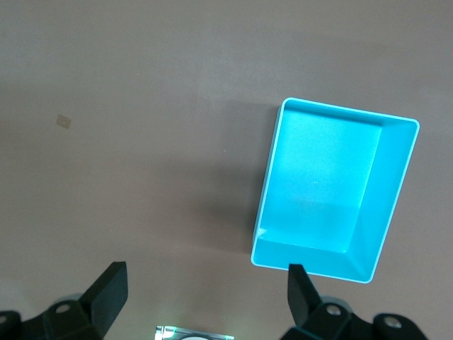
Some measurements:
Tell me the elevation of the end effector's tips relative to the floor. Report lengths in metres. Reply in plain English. The drop is 0.436 m.
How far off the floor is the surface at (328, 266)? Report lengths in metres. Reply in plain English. Its height is 0.056 m.
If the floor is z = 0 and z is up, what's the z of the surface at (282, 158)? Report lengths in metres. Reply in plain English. Its height is 0.000 m.
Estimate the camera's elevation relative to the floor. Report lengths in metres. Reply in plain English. It's 0.583 m up.
